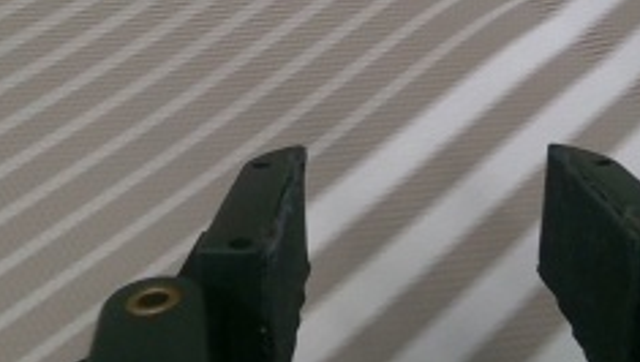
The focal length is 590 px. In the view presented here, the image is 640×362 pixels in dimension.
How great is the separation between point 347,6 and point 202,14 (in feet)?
0.153

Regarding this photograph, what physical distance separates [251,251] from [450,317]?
3.73 inches

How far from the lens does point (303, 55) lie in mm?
186

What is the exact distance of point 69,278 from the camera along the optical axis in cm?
16.1

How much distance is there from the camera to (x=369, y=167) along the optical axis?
17.1 cm

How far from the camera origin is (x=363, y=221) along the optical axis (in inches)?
6.48

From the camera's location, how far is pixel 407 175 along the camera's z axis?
6.68 inches

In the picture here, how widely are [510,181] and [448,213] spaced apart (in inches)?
0.85

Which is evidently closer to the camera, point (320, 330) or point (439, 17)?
point (320, 330)

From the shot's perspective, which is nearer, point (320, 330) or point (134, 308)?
point (134, 308)

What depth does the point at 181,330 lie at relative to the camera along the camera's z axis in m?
0.064

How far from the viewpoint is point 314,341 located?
0.502ft

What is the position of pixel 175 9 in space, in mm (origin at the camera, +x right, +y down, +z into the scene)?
(-46, -56, 193)

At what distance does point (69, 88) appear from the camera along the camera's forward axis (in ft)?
0.598

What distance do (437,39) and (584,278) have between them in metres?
0.120

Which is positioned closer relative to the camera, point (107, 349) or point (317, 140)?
point (107, 349)

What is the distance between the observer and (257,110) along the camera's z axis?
179mm

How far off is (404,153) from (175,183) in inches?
2.58

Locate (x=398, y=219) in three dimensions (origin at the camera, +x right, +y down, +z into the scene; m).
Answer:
(0.022, 0.011, 0.165)

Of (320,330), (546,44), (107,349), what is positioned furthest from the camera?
(546,44)

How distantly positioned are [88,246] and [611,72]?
164 mm

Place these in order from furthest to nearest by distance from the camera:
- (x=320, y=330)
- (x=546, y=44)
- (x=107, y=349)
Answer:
(x=546, y=44) > (x=320, y=330) > (x=107, y=349)

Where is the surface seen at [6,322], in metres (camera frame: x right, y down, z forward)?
(-0.078, 0.035, 0.157)
